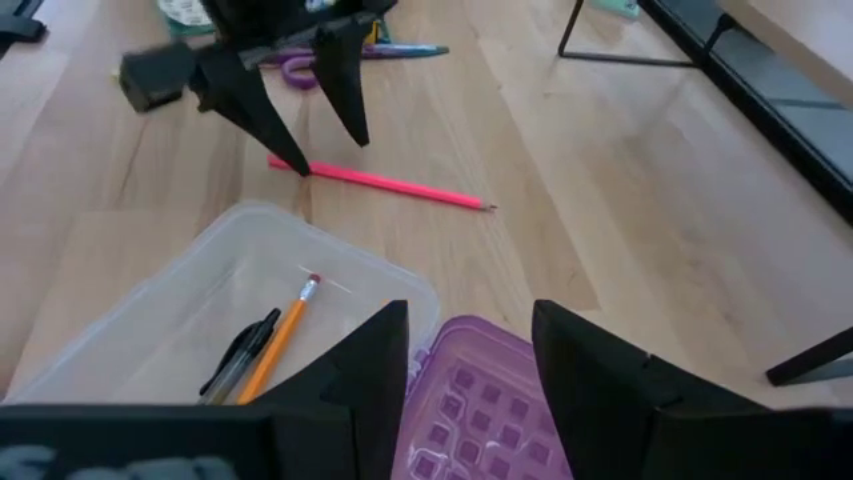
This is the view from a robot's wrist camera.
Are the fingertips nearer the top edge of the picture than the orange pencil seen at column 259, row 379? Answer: Yep
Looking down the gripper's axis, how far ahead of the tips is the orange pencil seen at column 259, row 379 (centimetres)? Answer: Roughly 8 cm
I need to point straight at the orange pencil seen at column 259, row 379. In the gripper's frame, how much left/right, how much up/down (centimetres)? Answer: Left 10 cm and down 8 cm
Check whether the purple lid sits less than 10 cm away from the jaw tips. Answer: Nope
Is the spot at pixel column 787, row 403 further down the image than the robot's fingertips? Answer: Yep
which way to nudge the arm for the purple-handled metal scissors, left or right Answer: Left
